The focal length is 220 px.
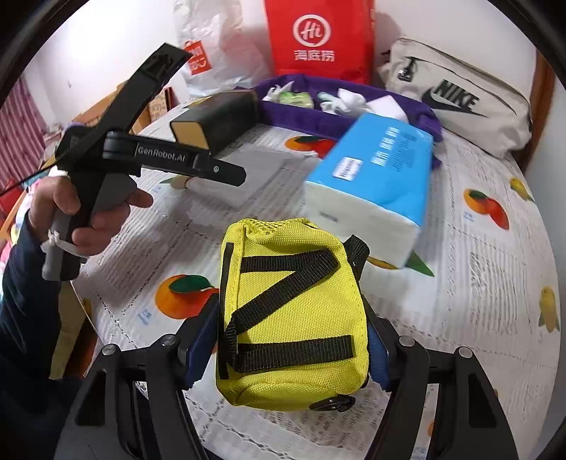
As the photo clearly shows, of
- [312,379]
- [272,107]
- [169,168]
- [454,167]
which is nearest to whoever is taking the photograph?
[312,379]

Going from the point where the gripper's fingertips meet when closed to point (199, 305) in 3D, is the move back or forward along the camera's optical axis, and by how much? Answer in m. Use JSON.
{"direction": "forward", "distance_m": 0.027}

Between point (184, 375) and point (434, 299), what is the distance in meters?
0.172

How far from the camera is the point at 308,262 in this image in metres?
0.111

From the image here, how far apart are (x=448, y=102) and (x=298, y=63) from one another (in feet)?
1.116

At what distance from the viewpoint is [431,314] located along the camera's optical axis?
0.437ft

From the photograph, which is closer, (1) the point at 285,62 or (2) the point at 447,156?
(2) the point at 447,156

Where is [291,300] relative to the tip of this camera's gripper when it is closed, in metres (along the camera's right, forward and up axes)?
(0.001, -0.032, 0.009)

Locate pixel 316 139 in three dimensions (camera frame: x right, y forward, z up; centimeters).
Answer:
(4.0, 27.8, 14.0)

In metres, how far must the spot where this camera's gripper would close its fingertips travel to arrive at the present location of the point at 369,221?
0.075

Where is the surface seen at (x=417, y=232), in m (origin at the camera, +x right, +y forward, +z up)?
(0.084, 0.123, 0.005)

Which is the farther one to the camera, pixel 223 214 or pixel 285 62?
pixel 285 62

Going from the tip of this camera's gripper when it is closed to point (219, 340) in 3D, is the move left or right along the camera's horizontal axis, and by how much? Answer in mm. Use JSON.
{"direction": "left", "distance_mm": 32}

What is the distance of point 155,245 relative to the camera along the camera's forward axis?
0.640 feet

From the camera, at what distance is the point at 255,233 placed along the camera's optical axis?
0.123 metres

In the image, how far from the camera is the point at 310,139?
280 mm

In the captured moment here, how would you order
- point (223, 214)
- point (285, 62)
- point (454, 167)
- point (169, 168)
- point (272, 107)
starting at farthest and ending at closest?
point (285, 62) → point (272, 107) → point (454, 167) → point (223, 214) → point (169, 168)

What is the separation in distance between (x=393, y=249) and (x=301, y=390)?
0.118m

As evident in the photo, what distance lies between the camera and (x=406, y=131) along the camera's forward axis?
17.6 centimetres

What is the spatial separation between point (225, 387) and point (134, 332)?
129 mm

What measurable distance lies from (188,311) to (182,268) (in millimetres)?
42

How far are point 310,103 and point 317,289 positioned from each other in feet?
1.035

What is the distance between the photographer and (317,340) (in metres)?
0.084

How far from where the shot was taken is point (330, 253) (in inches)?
4.43

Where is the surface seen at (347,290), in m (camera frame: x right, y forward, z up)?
(0.029, 0.100, -0.024)

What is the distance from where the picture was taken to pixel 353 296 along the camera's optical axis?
0.321 ft
